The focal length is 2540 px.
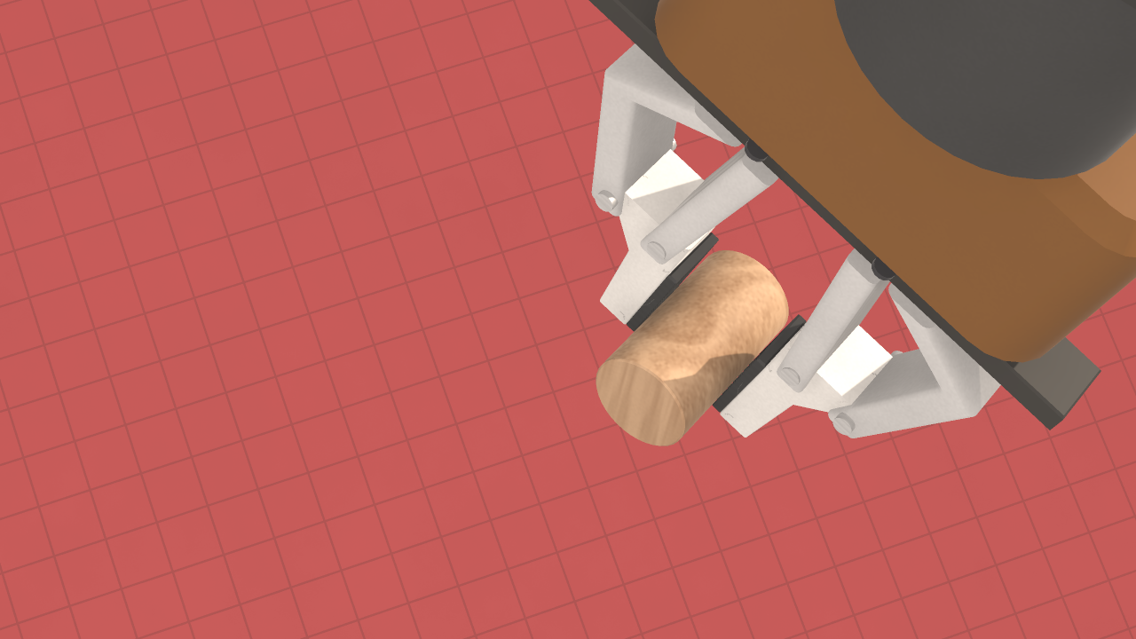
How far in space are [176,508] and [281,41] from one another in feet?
0.97

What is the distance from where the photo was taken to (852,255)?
1.645 feet

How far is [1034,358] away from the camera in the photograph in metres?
0.49

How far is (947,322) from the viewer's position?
0.50 meters

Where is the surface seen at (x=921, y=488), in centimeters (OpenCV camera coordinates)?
(21.0, 10.0, 150.7)

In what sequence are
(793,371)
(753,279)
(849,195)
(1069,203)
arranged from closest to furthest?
(1069,203)
(849,195)
(793,371)
(753,279)

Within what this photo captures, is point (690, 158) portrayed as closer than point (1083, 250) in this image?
No

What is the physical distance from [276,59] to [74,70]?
0.399 feet

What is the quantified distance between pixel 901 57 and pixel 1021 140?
0.082ft

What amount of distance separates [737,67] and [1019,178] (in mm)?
60

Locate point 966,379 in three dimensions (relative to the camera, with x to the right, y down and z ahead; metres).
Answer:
(0.080, 0.012, 0.507)

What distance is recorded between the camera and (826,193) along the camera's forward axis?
488 millimetres

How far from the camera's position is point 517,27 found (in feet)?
5.13

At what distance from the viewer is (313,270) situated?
151.1 centimetres

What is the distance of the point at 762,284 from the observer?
1.854ft

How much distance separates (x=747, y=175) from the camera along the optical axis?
503mm

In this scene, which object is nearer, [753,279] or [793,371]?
[793,371]
